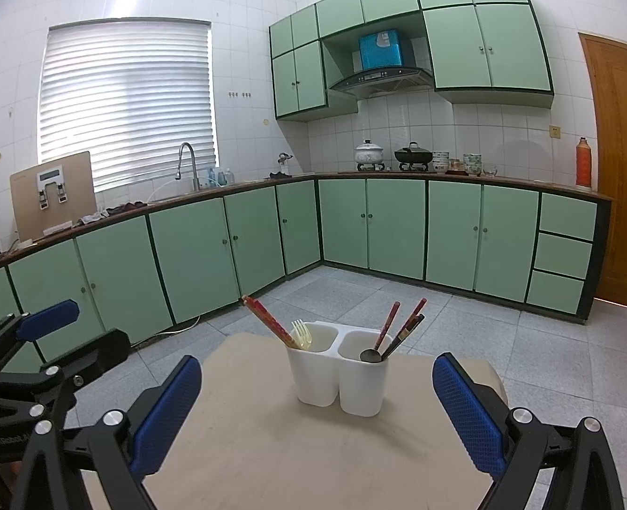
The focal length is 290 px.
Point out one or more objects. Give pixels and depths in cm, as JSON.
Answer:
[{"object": "white two-compartment utensil holder", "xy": [340, 369], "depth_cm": 37.4}, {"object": "tap", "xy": [194, 168], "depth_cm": 195.4}, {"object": "beige table", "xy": [317, 470], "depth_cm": 30.5}, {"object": "dark spoon", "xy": [371, 354], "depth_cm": 35.0}, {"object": "pale yellow fork", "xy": [301, 333], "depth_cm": 43.8}]

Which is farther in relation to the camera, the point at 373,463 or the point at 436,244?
the point at 436,244

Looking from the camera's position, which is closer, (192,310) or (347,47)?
(192,310)

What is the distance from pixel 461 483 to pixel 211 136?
2506mm

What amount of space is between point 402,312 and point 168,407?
1.716m

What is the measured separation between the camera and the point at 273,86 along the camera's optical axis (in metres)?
2.480

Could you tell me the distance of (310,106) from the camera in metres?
2.269

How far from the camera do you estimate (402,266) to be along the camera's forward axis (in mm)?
2032

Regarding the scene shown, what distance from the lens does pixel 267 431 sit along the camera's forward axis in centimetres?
37.9

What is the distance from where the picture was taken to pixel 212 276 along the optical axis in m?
1.731

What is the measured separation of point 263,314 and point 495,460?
0.331 meters

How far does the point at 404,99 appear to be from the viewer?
214.1 centimetres

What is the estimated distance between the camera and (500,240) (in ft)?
4.842

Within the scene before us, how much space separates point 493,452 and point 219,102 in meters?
2.616

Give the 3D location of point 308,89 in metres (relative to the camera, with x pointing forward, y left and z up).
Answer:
(2.219, 0.048, 1.448)

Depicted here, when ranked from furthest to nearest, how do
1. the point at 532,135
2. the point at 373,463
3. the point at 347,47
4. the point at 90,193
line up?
the point at 347,47 > the point at 532,135 > the point at 90,193 > the point at 373,463

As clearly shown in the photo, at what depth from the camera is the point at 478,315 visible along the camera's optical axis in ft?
4.948

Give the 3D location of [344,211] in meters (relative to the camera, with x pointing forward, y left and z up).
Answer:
(2.251, -0.243, 0.341)
